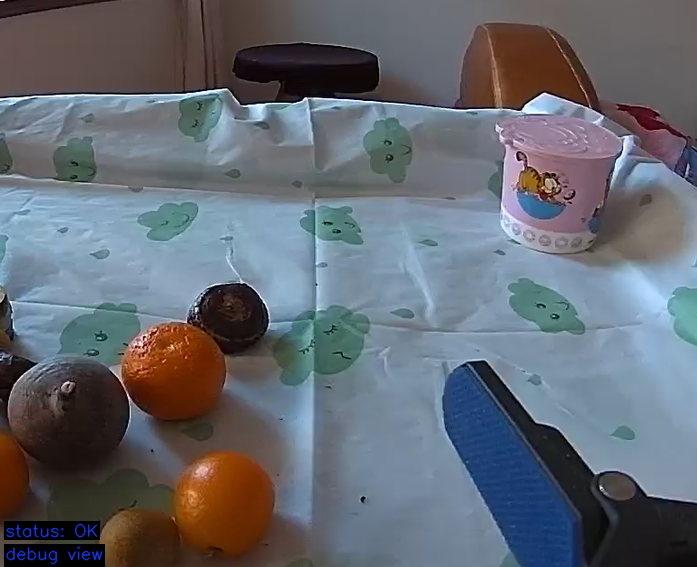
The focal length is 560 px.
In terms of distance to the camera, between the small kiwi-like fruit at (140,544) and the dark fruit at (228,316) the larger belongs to the dark fruit.
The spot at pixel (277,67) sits 199 centimetres from the camera.
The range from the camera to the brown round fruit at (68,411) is 18 centimetres.
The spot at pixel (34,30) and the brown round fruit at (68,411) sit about 178 centimetres from each other.
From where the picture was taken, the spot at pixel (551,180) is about 38 centimetres away.
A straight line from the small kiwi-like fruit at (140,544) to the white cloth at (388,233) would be 30 centimetres long.
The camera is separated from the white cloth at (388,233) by 42 centimetres.
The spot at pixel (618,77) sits 221 centimetres from the camera.
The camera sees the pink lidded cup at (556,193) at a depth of 39 centimetres.
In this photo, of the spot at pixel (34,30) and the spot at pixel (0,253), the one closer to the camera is the spot at pixel (0,253).
